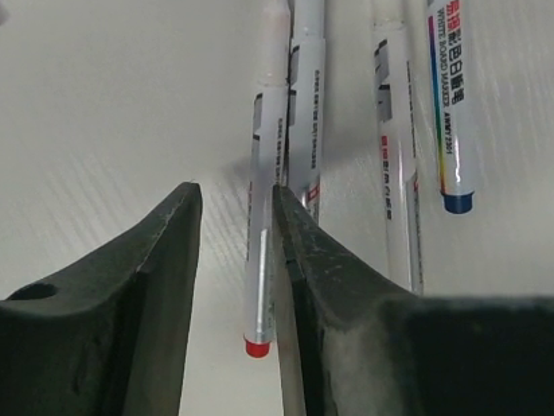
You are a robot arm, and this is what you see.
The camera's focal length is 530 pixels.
Reading the image line by line, starting at the top like a page of text, which of the yellowish-tipped pen seen at (390, 88) or the blue-ended pen seen at (443, 7) comes later? Answer: the yellowish-tipped pen
To bring the dark-tipped pen seen at (305, 76) toward the blue-ended pen seen at (443, 7), should the gripper drag it leftward in the image? Answer: no
If this photo were rotated 90 degrees counterclockwise, would the yellowish-tipped pen seen at (390, 88) be below or above the dark-tipped pen seen at (305, 76)? Answer: above
A vertical line starts at the photo's centre and slides sideways. To cross the blue-ended pen seen at (443, 7) before reaching a side edge, which way should it slide, left or right? Answer: right
Taking x to grow rightward, would the offset dx = x_object - x_centre for the yellowish-tipped pen seen at (390, 88) be positive or negative? Answer: positive
